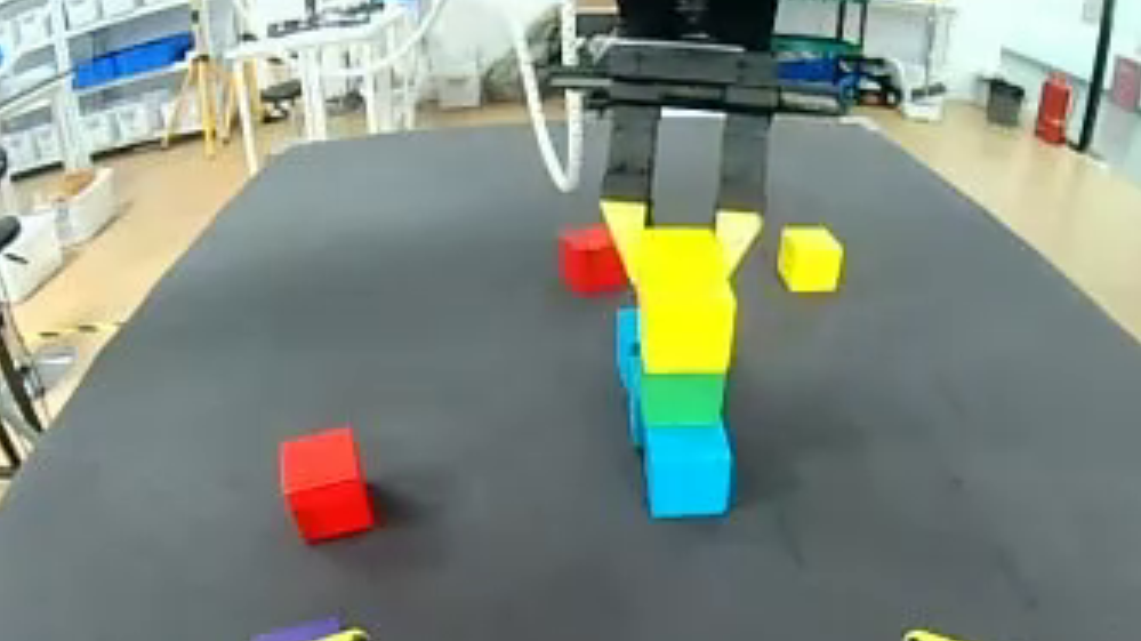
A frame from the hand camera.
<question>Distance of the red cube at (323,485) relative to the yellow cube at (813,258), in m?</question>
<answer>About 0.306 metres.</answer>
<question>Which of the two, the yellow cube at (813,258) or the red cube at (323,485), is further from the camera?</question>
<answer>The yellow cube.</answer>
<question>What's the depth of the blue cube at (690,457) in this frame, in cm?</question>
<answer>About 27.0 centimetres.</answer>
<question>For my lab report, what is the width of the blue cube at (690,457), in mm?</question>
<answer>About 32 millimetres.</answer>
